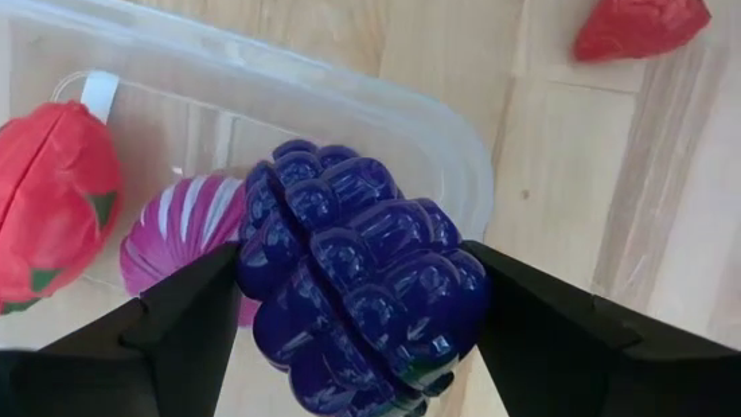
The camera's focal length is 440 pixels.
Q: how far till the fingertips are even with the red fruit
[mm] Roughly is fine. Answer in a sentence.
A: Only counting the approach direction, the red fruit is forward of the fingertip plane by 22 millimeters.
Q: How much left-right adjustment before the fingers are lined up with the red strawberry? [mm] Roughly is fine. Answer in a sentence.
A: The left/right displacement of the red strawberry relative to the tool tip is 90 millimeters right.
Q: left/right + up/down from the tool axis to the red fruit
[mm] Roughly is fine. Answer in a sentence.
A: To aim the arm at the red fruit, jog it 95 millimeters left and 7 millimeters up.
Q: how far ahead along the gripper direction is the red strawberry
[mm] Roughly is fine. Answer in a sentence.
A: Only counting the approach direction, the red strawberry is forward of the fingertip plane by 47 millimeters.
